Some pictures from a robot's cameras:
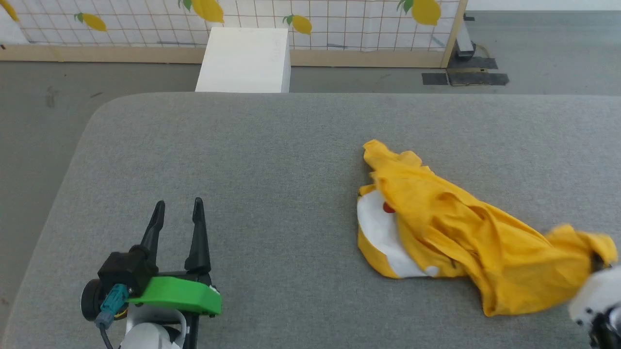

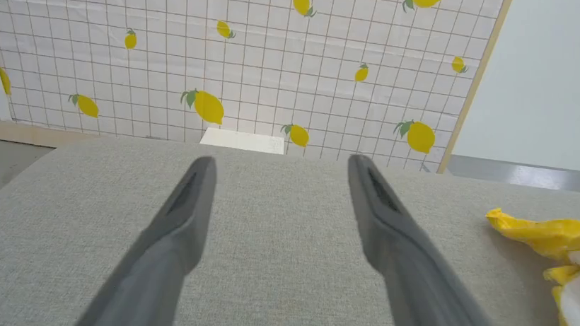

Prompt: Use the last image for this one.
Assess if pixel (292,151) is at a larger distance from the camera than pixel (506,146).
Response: No.

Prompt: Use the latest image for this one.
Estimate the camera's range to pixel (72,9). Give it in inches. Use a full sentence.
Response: The z-distance from the camera to pixel (72,9) is 31.0 inches.

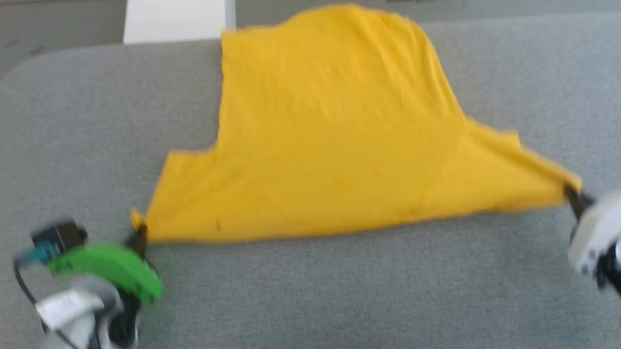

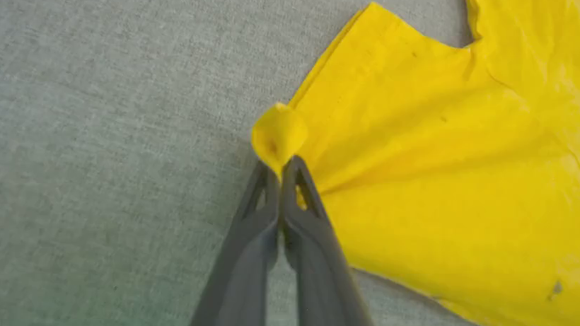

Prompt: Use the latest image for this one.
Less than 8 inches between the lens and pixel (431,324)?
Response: Yes.

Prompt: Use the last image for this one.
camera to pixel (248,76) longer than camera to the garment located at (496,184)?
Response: No.

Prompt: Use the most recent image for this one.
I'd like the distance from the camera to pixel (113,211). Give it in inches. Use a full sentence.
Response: Measured from the camera, pixel (113,211) is 4.0 inches away.

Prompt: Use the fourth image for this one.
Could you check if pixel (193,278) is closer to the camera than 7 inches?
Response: Yes.

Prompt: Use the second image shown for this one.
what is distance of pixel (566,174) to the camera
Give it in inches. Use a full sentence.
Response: Pixel (566,174) has a depth from the camera of 51.3 inches.

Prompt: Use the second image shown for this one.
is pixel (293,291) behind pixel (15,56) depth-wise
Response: No.

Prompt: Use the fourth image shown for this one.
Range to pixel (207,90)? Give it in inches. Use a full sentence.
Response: Pixel (207,90) lies at roughly 4.8 inches from the camera.

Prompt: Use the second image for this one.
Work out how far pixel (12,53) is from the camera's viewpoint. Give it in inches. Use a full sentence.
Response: The range from the camera to pixel (12,53) is 33.0 inches.

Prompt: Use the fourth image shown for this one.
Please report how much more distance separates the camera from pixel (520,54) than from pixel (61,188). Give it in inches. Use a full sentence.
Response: From the viewpoint, pixel (520,54) is farther than pixel (61,188) by approximately 4.4 inches.

